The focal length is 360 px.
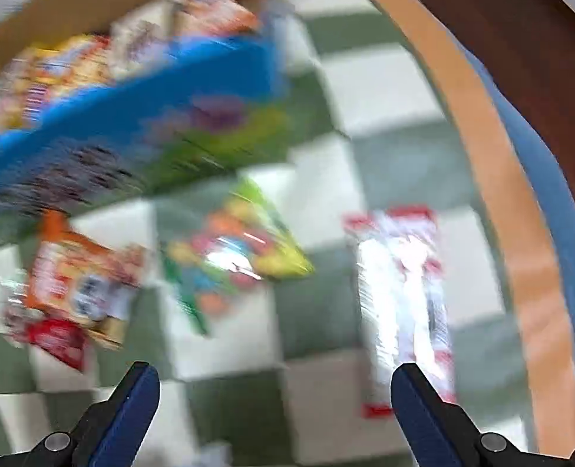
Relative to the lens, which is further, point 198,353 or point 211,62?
point 198,353

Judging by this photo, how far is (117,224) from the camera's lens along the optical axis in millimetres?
277

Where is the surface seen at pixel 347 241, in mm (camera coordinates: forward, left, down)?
(251, -42, 5)

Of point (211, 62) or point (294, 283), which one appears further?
point (294, 283)

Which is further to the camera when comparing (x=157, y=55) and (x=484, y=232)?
(x=157, y=55)

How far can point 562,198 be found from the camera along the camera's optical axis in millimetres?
235

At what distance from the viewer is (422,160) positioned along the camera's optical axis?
251 mm

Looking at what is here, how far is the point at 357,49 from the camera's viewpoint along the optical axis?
28.7 centimetres

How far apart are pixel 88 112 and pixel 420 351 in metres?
0.25

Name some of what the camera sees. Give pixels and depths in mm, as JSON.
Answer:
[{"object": "green-and-white checked cloth", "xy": [336, 460], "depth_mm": 214}, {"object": "small red pack", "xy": [59, 337], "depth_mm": 244}, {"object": "orange pack", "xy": [82, 278], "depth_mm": 242}, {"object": "long red-and-white pack", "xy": [406, 307], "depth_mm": 232}, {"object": "colourful candy bag", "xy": [235, 248], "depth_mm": 255}]

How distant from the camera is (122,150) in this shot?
205mm

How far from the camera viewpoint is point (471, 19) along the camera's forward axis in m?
1.22

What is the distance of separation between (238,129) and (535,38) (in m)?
1.67

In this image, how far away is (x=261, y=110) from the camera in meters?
0.20

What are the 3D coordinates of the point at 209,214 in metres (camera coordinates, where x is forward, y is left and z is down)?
(0.270, 0.059, -0.015)

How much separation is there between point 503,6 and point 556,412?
1.77m

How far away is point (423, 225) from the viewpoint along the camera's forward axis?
0.792 feet

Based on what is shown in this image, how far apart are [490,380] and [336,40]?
11.88 inches
